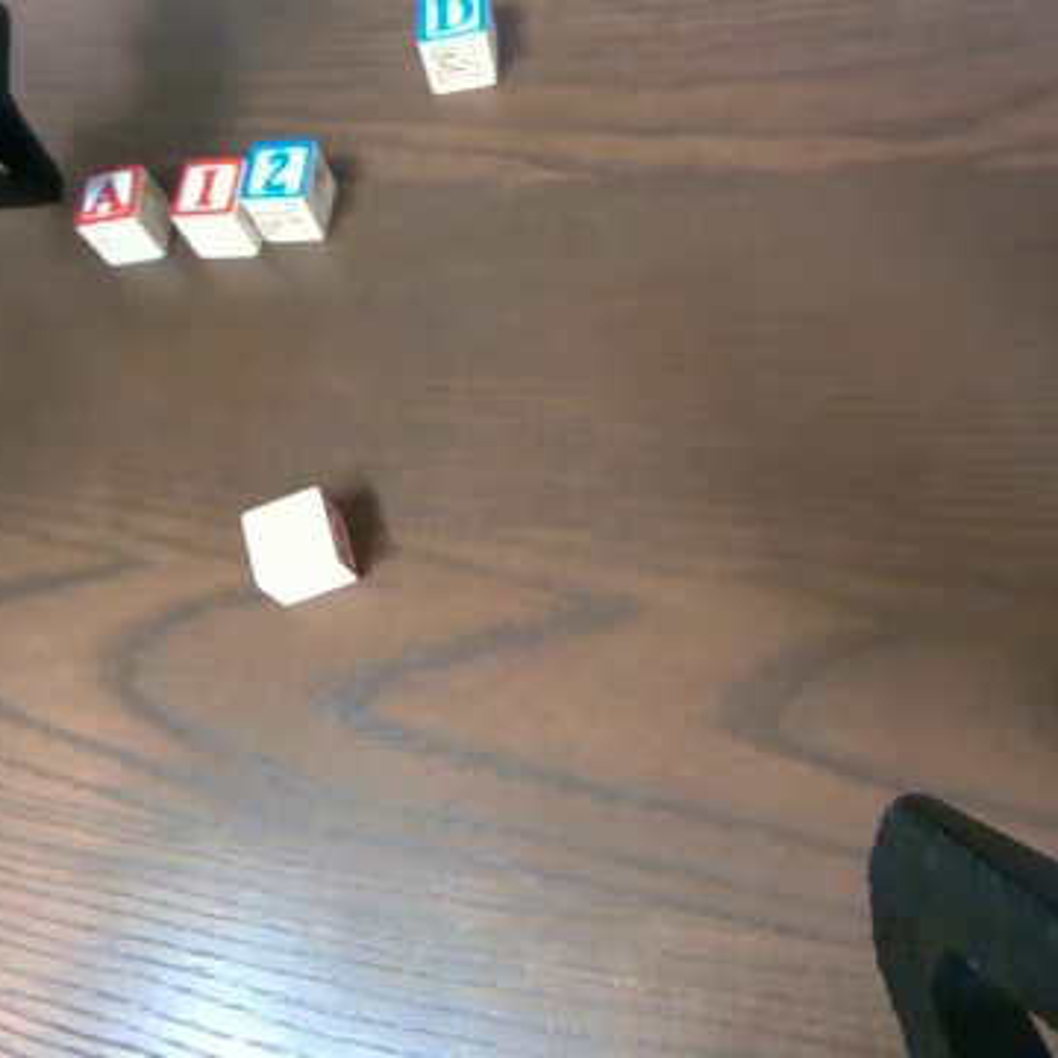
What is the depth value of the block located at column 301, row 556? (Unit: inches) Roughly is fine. Roughly 13 inches
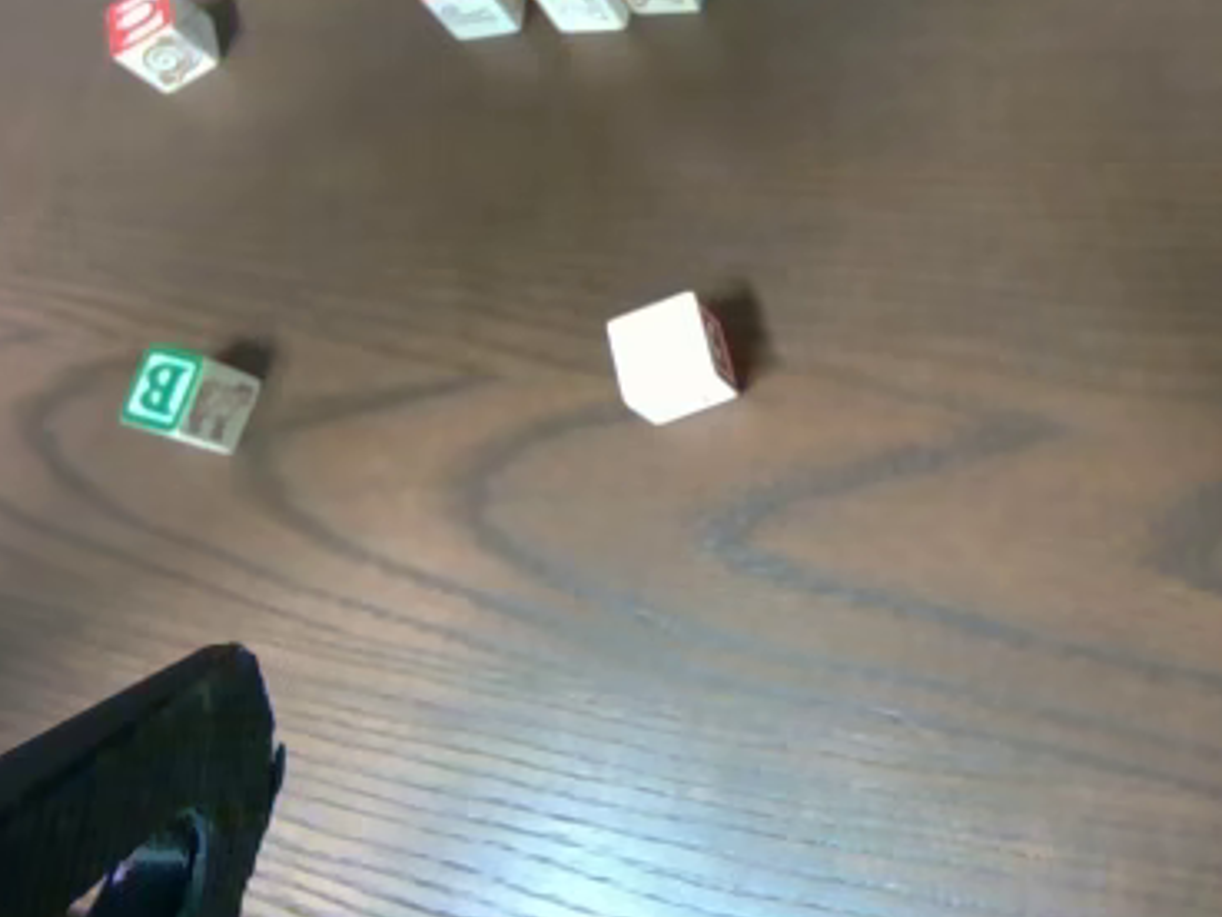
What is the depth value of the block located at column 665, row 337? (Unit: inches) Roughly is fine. Roughly 13 inches
